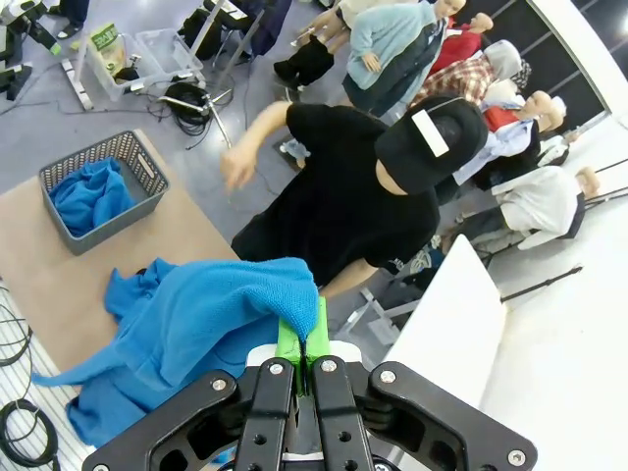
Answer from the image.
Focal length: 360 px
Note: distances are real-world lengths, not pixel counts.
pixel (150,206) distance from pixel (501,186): 2.85m
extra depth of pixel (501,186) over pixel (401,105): 0.58m
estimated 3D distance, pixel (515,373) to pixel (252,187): 2.21m
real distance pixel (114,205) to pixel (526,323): 2.83m
